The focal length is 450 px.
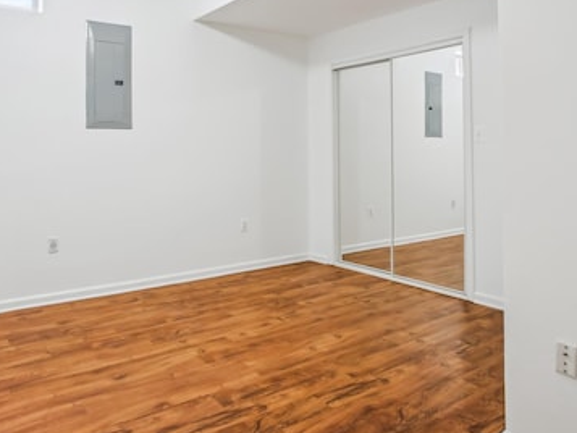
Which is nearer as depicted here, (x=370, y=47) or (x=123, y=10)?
(x=123, y=10)

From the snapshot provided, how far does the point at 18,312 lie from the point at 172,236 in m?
1.33

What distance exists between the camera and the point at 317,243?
502cm

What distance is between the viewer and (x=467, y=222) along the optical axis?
369cm

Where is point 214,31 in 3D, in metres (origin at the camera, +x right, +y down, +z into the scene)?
(-0.72, -1.78, 4.14)

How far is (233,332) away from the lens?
118 inches

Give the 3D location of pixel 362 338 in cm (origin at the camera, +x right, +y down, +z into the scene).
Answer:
(44, 73, 293)

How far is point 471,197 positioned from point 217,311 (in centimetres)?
213

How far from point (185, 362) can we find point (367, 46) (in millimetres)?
3299

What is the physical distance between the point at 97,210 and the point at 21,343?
47.8 inches

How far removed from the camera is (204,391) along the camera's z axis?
7.33 ft

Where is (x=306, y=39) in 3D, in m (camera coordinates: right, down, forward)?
(0.19, -1.97, 4.85)

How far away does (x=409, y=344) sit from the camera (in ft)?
9.35

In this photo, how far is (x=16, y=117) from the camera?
3.18 meters

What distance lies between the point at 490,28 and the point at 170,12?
265 centimetres

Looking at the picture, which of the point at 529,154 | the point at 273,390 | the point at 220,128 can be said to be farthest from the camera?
the point at 220,128

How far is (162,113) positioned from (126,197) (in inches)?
31.7

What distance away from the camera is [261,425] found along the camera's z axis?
6.46ft

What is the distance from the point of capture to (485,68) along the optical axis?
3447 millimetres

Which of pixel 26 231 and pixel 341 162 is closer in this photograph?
pixel 26 231

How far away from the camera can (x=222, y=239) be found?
4.38 m

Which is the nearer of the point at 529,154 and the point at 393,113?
the point at 529,154

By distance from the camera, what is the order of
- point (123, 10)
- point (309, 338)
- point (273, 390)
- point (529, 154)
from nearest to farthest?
1. point (529, 154)
2. point (273, 390)
3. point (309, 338)
4. point (123, 10)
